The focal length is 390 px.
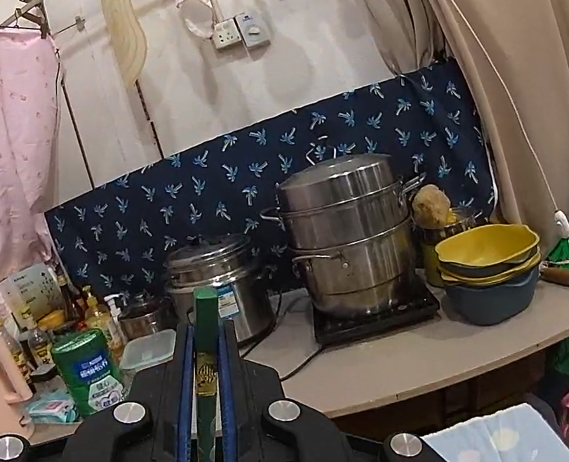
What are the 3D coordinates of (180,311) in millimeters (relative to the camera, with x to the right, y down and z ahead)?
(-255, 202, 939)

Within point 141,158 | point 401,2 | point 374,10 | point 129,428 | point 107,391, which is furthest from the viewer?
point 141,158

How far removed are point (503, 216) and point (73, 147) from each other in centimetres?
142.5

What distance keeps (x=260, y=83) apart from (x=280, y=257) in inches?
21.92

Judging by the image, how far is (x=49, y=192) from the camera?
1.219 meters

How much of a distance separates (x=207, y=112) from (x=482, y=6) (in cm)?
92.5

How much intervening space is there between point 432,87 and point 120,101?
1.012 m

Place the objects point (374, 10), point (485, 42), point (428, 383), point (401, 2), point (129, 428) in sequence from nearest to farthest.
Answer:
point (129, 428)
point (428, 383)
point (485, 42)
point (401, 2)
point (374, 10)

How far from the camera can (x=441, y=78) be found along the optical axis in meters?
1.044

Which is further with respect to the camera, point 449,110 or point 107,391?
point 449,110

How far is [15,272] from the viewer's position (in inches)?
40.08

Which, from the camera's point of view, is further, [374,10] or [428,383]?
[374,10]

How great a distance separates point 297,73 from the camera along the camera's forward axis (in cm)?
119.7

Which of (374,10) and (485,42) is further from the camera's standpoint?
(374,10)

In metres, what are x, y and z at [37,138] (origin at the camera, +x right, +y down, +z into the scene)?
(-0.819, -0.324, 1.116)

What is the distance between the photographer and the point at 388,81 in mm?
1081

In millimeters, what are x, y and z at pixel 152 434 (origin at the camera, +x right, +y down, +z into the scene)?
(-26, 42, 70)

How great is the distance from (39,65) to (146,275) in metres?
0.846

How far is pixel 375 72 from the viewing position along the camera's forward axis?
1192 millimetres

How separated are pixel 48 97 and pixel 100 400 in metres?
1.052

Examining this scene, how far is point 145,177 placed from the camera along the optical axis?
1.152 meters

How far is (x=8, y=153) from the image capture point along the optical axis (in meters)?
0.976

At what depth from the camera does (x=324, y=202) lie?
0.780 metres
